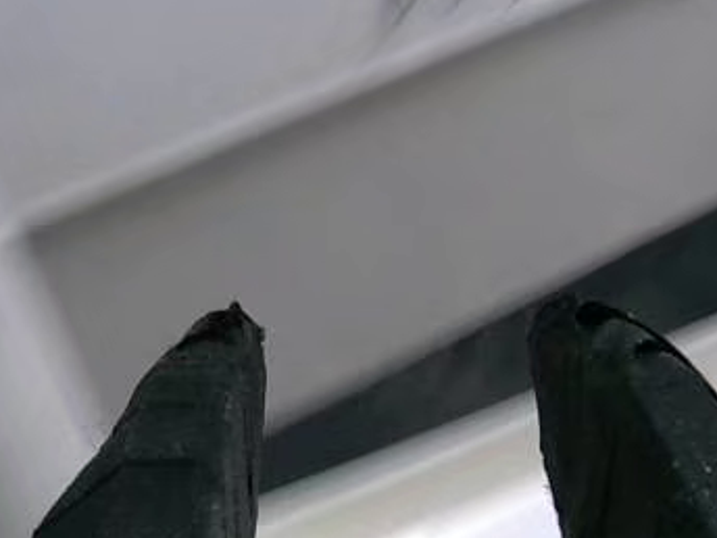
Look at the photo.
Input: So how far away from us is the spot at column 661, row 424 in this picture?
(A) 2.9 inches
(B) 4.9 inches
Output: (A)
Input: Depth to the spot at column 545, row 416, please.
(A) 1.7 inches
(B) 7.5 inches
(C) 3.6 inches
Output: (C)
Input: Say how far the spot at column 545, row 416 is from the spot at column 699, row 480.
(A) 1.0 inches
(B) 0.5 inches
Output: (A)
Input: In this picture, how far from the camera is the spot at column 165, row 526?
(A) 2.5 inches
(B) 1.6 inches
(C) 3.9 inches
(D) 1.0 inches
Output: (A)
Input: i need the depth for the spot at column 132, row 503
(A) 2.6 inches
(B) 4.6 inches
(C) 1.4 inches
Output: (A)
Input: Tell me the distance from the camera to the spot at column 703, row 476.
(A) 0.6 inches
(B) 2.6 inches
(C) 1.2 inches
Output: (B)
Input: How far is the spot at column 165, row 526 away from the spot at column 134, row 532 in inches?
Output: 0.1 inches
